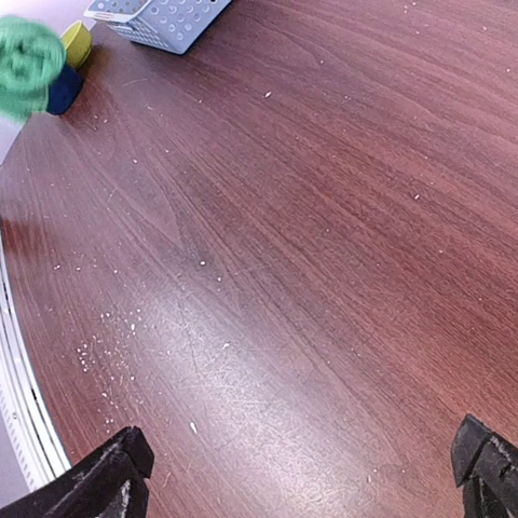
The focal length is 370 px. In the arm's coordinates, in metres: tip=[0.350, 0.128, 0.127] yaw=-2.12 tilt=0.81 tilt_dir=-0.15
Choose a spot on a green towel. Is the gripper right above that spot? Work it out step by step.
Green towel: pixel (19, 58)
Going straight down, the gripper lands at: (382, 409)
Gap right in the image ≈ -0.175 m
Gap up in the image ≈ 0.206 m
Image right, in the arm's axes = (cos(yaw), sin(yaw)) = (cos(-2.12), sin(-2.12)) = (-0.522, -0.853)
Image up, in the arm's axes = (-sin(yaw), cos(yaw)) = (0.853, -0.522)
Move = gap right × image right + gap up × image up = -0.175 × (-0.522, -0.853) + 0.206 × (0.853, -0.522) = (0.267, 0.042) m
Goal = tip + move = (0.350, 0.128) + (0.267, 0.042) = (0.617, 0.170) m
Distance to move = √(0.267² + 0.042²) = 0.270 m
Lined up (within 0.02 m)? 0.270 ≥ 0.02, so no
